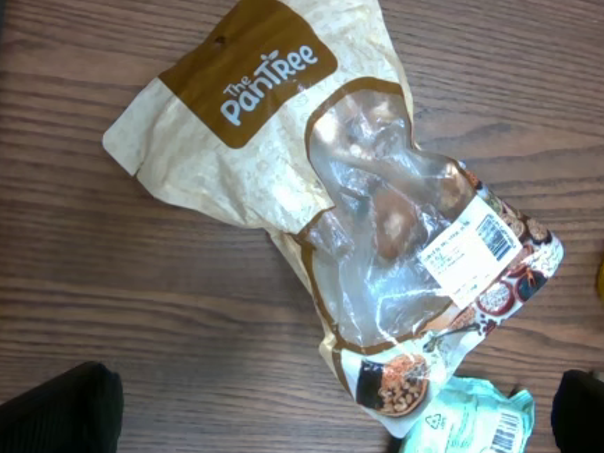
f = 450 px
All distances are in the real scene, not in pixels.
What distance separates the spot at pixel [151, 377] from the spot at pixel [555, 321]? 25 centimeters.
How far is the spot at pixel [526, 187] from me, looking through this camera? 27 centimeters.
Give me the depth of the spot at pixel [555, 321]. 28 centimeters.
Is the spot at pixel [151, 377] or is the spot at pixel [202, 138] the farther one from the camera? The spot at pixel [151, 377].
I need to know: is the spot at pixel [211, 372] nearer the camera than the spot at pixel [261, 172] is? Nope.
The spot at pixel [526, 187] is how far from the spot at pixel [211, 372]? 22 centimeters.
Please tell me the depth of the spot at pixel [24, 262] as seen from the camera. 24 centimeters.
